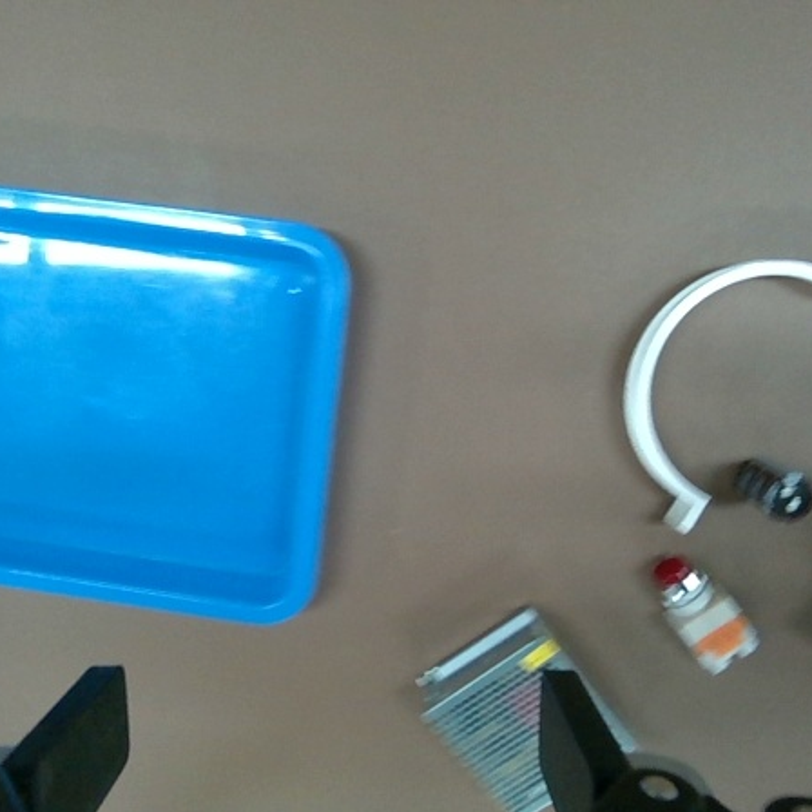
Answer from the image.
For the arm to point straight at the blue tray at [87, 388], its up/down shift in the gripper's own frame is seven centimetres up.
Counting only the direction the gripper points, the blue tray at [87, 388] is ahead of the jaw tips by thirty-two centimetres.
The horizontal offset in the image from the tool tip to the blue tray at [87, 388] is nineteen centimetres to the left.
